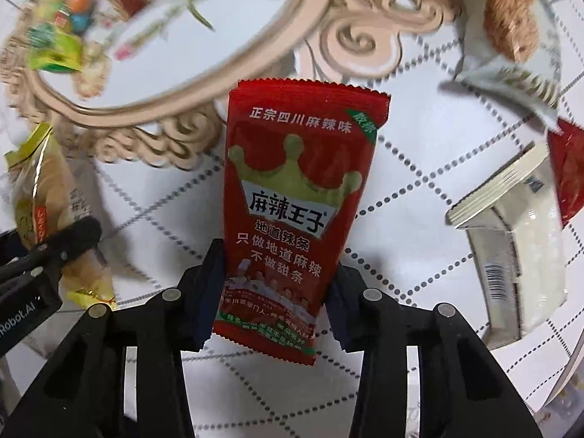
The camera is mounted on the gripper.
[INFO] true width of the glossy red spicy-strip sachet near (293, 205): 1.8 inches.
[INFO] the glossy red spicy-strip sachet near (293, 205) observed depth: 3.2 inches.
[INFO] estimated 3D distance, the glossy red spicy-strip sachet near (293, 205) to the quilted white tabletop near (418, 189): 3.4 inches.
